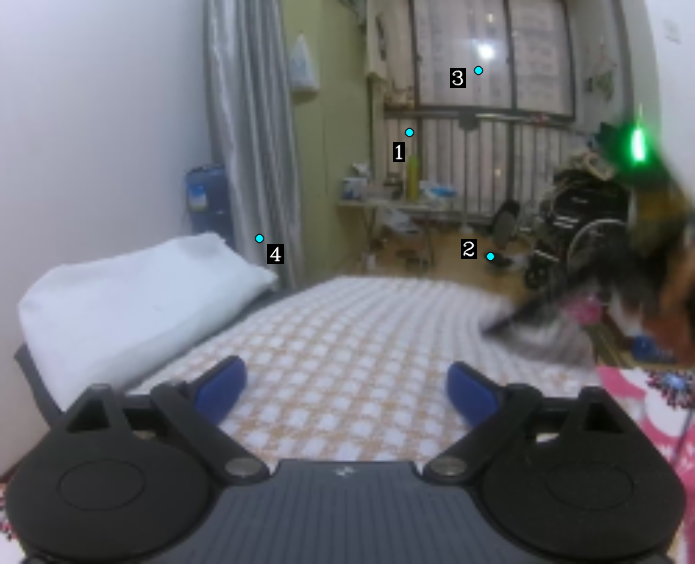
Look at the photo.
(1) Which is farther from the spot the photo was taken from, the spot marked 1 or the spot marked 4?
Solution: the spot marked 1
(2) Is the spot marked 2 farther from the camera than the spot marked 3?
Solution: no
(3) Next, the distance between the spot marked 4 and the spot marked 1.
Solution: 1.89 m
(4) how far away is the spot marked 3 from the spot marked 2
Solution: 1.58 m
